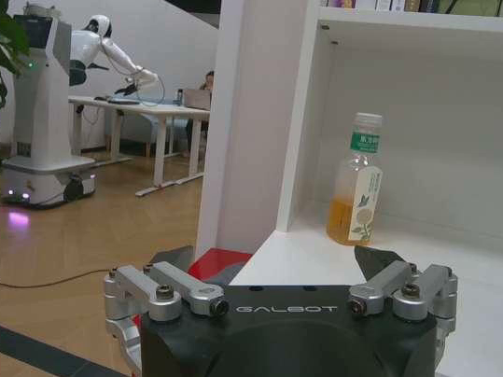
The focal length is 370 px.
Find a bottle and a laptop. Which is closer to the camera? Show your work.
Bottle: pixel (359, 174), depth ≈ 54.2 cm
Laptop: pixel (195, 98), depth ≈ 442.7 cm
Depths: 54.2 < 442.7
Closer to the camera: bottle
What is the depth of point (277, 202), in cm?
86.0
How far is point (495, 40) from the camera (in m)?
0.510
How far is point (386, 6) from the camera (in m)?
0.545
